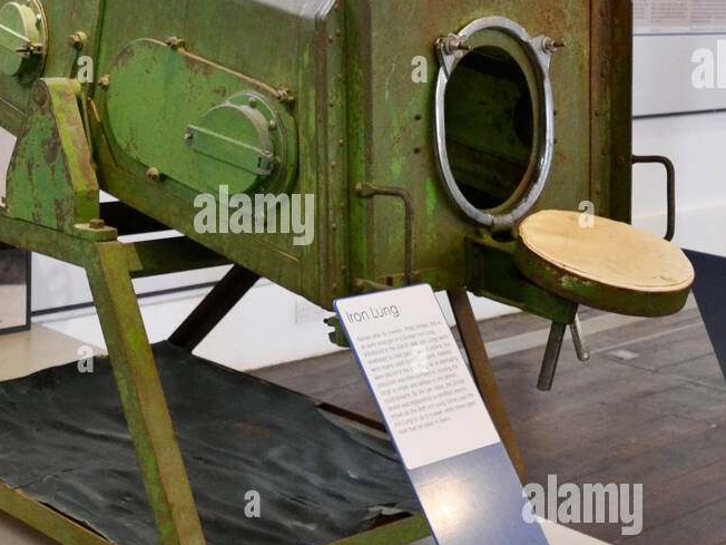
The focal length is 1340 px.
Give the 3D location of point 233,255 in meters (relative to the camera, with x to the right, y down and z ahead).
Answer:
(-0.26, -0.03, 2.72)

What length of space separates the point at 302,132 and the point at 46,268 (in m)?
2.54

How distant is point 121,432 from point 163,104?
3.43ft

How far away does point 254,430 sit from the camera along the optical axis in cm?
350

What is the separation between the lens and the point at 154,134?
2.79 m

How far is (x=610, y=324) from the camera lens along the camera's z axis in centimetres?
653

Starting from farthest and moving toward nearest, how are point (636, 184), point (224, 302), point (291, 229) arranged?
point (636, 184)
point (224, 302)
point (291, 229)

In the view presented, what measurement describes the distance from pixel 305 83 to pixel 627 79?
81 cm

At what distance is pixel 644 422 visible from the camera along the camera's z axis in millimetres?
5120

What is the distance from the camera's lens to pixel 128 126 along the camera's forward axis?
2850mm

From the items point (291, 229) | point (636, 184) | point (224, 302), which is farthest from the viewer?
point (636, 184)

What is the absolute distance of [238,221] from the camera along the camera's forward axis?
8.73 feet

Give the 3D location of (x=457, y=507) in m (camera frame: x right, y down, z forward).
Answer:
(0.15, 0.39, 2.24)

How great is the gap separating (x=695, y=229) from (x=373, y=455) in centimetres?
484

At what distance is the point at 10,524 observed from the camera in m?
3.16

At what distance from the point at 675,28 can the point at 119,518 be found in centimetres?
526

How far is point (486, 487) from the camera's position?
2.30 metres

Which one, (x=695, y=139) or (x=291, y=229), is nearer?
(x=291, y=229)

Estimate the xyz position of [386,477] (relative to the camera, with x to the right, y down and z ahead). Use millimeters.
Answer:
(57, 501, 3291)

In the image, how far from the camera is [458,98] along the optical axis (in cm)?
303

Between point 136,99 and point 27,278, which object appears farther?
point 27,278

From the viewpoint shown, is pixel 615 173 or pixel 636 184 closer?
pixel 615 173

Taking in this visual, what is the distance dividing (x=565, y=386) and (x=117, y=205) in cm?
263
